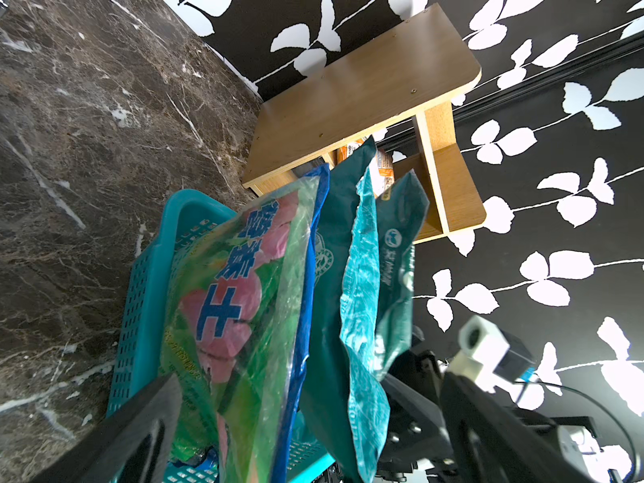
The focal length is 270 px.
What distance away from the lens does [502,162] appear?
83.2 centimetres

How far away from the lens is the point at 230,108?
51.7cm

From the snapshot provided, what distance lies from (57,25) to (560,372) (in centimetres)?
112.5

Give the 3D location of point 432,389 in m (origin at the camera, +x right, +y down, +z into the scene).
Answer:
(0.096, 0.121, 0.245)

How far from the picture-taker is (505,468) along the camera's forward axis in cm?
7.4

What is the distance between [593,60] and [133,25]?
1089 mm

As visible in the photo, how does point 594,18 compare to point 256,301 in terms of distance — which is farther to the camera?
point 594,18

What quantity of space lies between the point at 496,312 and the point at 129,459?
0.92 metres

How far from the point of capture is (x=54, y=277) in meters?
0.22

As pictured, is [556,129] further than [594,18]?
Yes

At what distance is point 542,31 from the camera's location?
0.65 metres

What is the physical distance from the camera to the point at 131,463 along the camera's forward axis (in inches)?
2.99

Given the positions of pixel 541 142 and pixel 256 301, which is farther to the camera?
pixel 541 142

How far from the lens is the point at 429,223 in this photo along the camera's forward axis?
0.62 m

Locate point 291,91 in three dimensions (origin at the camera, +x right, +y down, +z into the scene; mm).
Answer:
(-70, -316, 598)

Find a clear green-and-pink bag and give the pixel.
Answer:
(233, 301)

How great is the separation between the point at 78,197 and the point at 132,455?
271 mm

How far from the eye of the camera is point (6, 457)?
0.18 m
